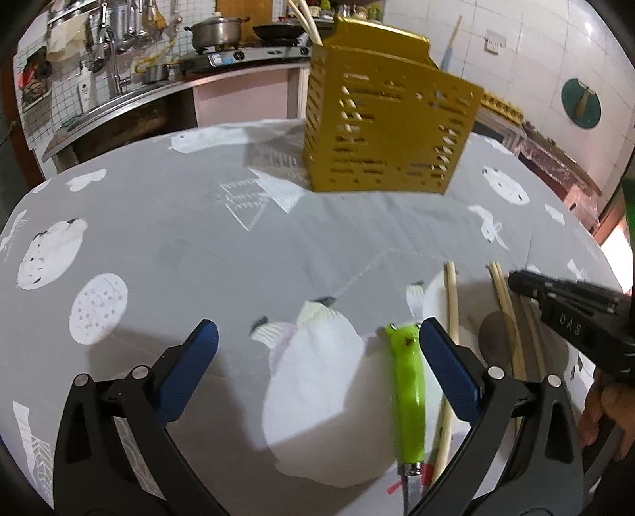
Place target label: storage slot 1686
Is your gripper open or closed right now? My gripper is open.
How far is the spot at [246, 119] from where the picture was taken? Reply in plain English. 101.8 centimetres, roughly.
How far back from the grey patterned tablecloth at [178, 246] is the spot at [393, 214] along the optical axis? Reply in plain English. Around 4.5 centimetres deeper.
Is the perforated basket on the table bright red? No, it is a mustard yellow colour.
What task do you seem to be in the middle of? I seem to be picking up utensils from the table, probably to put them in the yellow holder.
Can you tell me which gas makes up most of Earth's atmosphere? Nitrogen makes up most of Earth's atmosphere.
Taking depth into account, what's the distance between the grey patterned tablecloth at [178, 246] and the spot at [519, 176]? Reply in plain English. About 53.8 centimetres apart.
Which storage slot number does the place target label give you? The label gives storage slot 1686.
